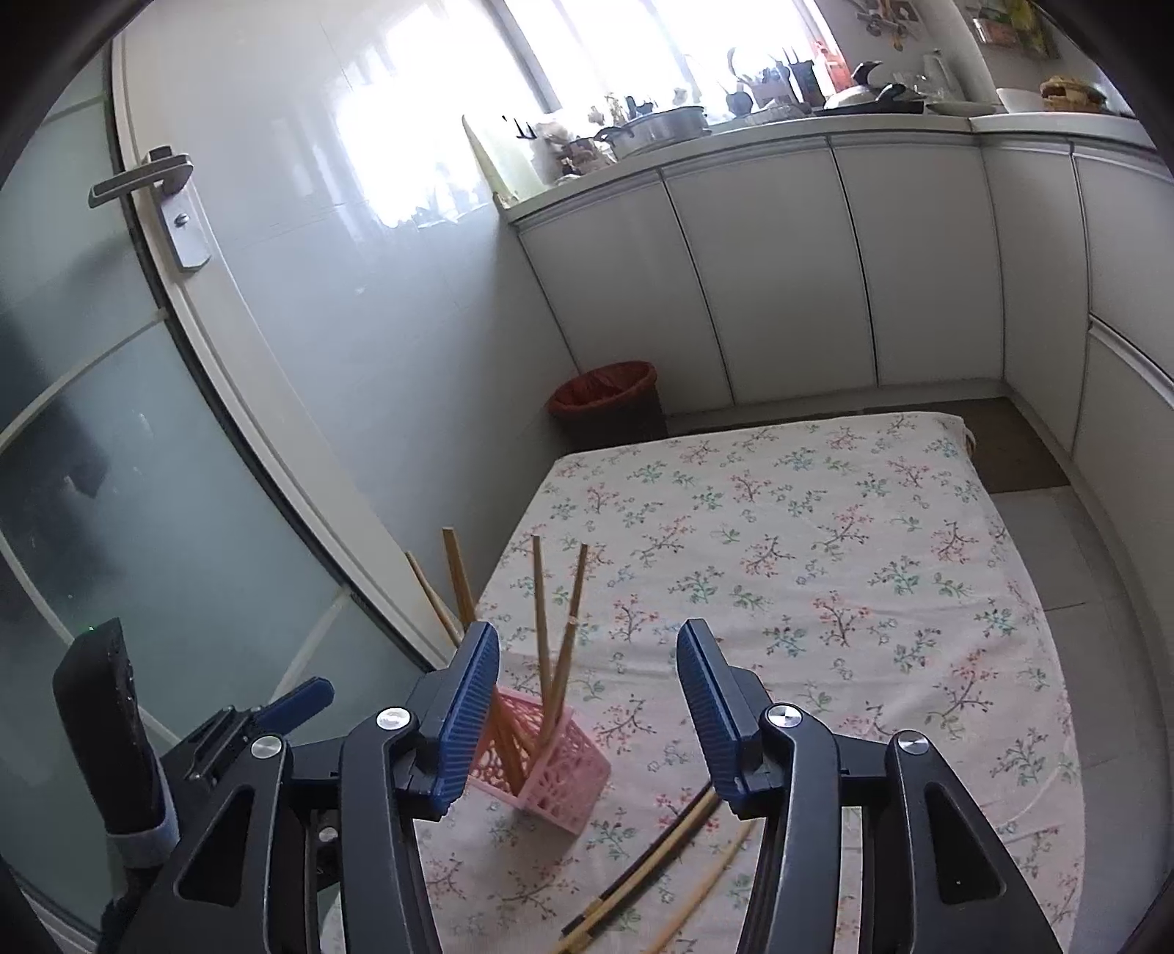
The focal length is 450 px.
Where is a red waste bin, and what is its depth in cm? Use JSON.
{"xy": [609, 405], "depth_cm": 93.0}
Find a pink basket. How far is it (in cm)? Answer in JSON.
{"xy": [569, 776], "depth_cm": 27.7}
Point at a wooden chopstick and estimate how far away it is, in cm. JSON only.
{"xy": [703, 889], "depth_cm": 21.9}
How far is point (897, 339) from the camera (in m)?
0.85
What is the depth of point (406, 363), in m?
0.68
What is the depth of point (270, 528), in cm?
37.4
